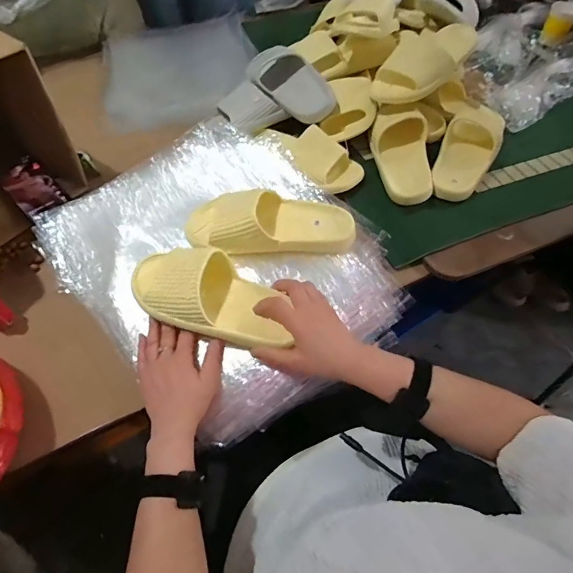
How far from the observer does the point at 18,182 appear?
0.671 metres

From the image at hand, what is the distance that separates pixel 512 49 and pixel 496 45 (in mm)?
45

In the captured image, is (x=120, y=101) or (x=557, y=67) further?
(x=557, y=67)

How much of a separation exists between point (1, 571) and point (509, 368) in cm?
153.8

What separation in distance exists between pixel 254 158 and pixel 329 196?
0.494 feet

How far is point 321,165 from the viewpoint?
70.0 centimetres

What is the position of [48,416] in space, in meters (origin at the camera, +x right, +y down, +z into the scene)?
(-0.309, 0.169, 0.500)

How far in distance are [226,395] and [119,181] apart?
0.409 m

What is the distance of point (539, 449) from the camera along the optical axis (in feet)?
1.208

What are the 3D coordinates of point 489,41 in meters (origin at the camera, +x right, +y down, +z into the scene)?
(0.569, -0.685, 1.078)

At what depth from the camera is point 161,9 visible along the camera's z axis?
4.047 feet

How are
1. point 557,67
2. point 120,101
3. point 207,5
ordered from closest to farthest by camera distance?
point 120,101 → point 557,67 → point 207,5

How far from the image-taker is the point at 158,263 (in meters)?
0.533

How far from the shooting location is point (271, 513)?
1.750 ft

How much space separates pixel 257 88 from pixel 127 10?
24.01 inches

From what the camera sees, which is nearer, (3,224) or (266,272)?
(266,272)

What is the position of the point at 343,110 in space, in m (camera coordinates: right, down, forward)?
(0.113, -0.347, 0.760)

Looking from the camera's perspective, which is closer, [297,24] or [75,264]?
[75,264]

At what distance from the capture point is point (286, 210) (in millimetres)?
612

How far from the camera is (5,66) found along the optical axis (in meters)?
0.530

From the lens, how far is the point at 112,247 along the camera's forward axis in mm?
583

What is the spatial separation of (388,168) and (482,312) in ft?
3.783

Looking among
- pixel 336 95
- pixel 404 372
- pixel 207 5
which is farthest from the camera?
pixel 207 5
